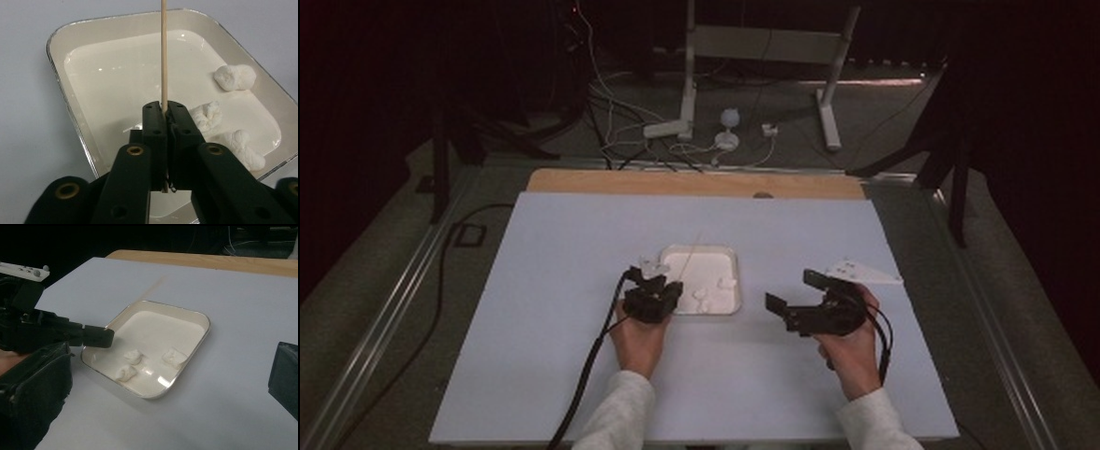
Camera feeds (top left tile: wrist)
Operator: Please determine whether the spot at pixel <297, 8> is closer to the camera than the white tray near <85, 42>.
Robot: Nope
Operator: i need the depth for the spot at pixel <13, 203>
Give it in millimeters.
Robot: Approximately 97 millimeters.
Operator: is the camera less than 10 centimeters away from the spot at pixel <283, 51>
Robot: Nope
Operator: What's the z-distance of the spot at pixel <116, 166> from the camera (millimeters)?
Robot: The camera is 63 millimeters from the spot at pixel <116, 166>.
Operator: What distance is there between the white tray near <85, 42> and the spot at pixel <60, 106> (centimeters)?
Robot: Estimated: 5.9 centimeters.
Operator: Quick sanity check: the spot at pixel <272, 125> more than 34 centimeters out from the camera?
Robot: Nope
